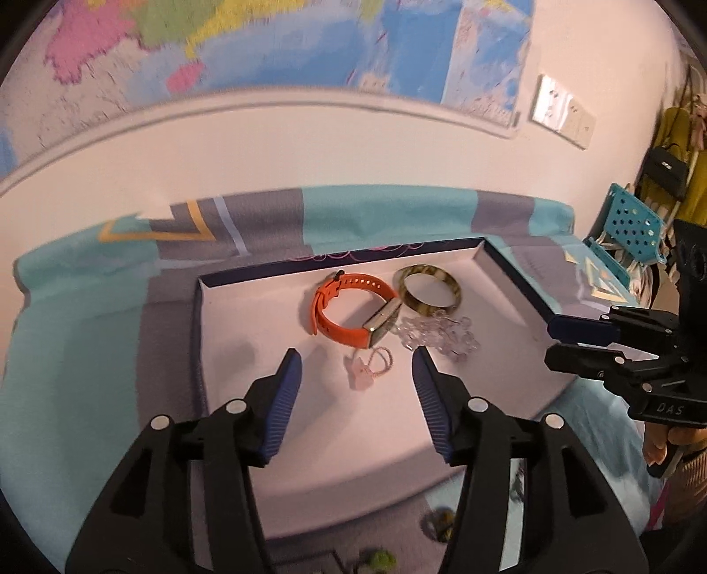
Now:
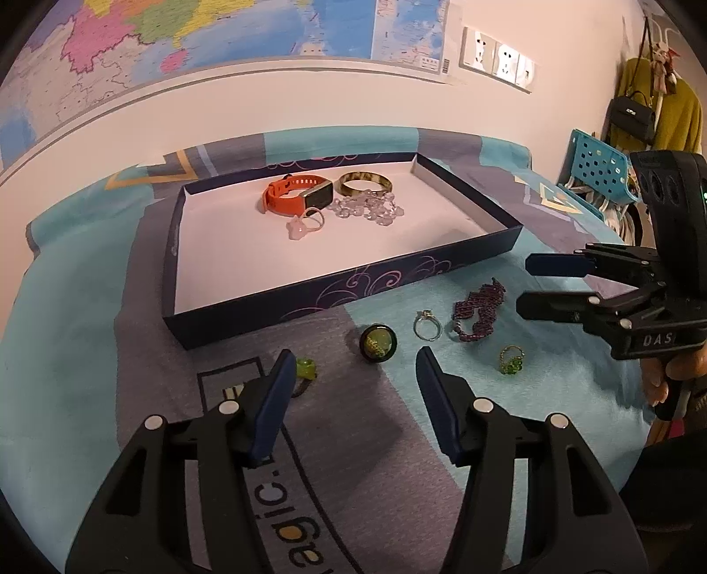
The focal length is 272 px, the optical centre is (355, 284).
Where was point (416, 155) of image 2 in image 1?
[483, 241]
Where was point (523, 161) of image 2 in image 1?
[566, 222]
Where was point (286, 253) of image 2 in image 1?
[346, 409]
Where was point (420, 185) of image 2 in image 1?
[484, 282]
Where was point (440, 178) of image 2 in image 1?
[508, 278]
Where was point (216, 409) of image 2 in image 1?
on the gripper
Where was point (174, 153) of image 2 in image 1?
[184, 205]
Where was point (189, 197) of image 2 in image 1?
[207, 291]
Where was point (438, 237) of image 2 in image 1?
[508, 375]
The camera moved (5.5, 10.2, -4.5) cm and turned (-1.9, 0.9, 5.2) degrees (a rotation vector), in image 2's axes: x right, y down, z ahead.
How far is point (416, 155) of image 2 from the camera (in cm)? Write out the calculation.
Match in image 1: (483, 241)
Lens distortion: too large to triangulate
Estimated depth ≈ 33.3 cm
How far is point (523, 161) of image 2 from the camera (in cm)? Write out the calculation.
Match in image 1: (566, 222)
Lens distortion: too large to triangulate
Estimated depth ≈ 52.8 cm
